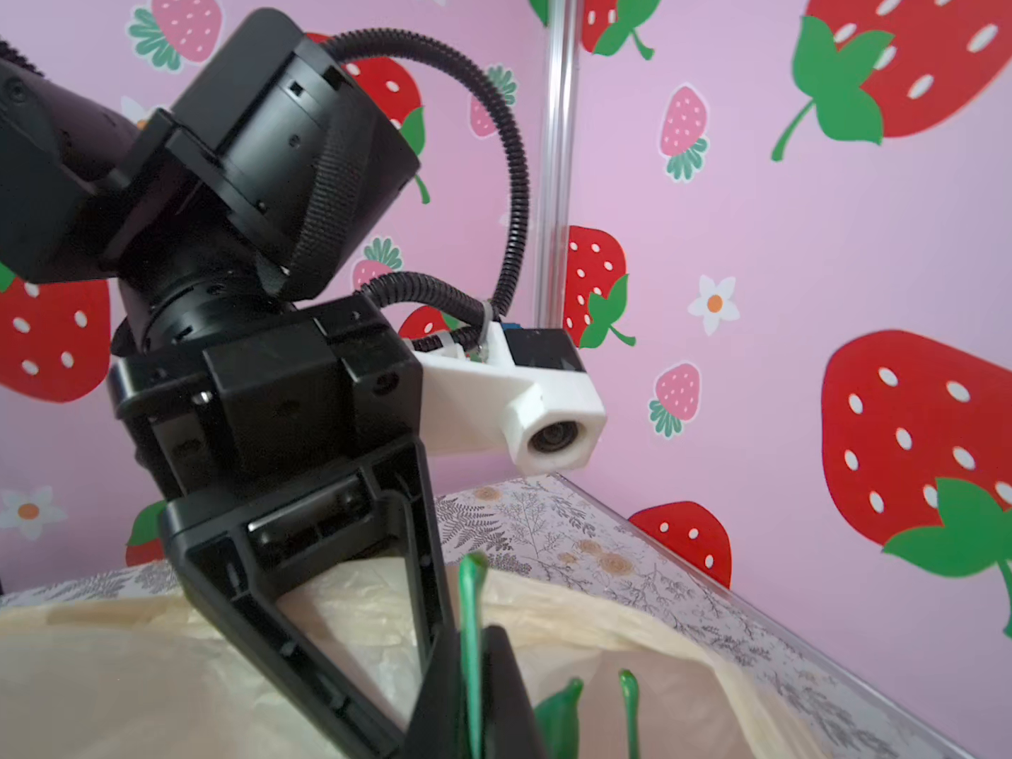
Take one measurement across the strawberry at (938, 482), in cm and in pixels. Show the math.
Real size ≈ 15.8 cm
Opposite edges: (894, 554), (1009, 371)
Apparent size = √((1009 - 894)² + (554 - 371)²) = 216 px
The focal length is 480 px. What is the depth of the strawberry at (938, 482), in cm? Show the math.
Depth = focal length · real size / apparent size = 480 · 15.8 / 216 = 35.1 cm
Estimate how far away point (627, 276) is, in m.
0.646
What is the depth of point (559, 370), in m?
0.175
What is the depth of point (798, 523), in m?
0.471
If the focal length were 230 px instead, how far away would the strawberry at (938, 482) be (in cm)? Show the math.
Depth = focal length · real size / apparent size = 230 · 15.8 / 216 = 16.8 cm
